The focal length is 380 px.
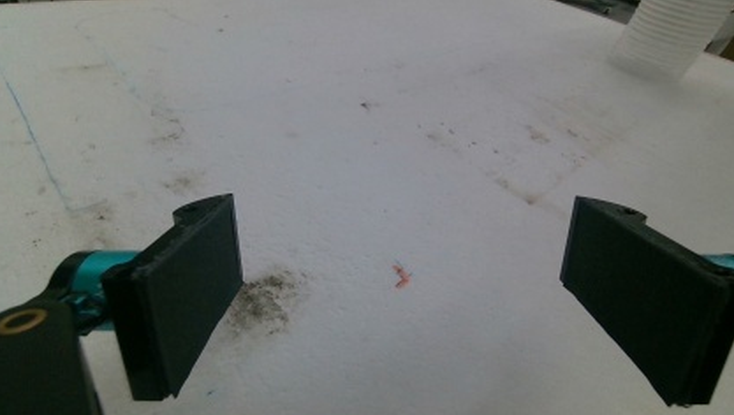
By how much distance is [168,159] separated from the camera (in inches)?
7.38

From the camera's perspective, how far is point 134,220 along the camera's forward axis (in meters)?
0.156

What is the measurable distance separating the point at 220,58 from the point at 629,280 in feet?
0.933

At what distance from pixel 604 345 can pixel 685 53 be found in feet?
1.169

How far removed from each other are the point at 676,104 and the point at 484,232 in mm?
290

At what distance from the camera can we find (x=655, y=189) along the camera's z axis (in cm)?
23.0

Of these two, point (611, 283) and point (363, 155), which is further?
point (363, 155)

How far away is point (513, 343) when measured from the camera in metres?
0.140

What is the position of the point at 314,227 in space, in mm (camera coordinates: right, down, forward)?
(-23, 9, 168)

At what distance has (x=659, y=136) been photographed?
28.5 cm

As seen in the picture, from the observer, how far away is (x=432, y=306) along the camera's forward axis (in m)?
0.147

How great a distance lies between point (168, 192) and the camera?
171 millimetres

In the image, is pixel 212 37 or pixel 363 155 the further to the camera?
pixel 212 37

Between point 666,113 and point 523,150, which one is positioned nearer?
point 523,150

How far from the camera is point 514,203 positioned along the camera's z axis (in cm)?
20.0

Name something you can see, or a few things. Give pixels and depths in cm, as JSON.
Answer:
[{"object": "small reddish fleck", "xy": [402, 275], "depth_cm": 15.5}]

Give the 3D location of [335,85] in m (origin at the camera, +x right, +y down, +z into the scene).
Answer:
(-0.022, -0.086, 0.270)

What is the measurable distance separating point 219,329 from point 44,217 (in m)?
0.091
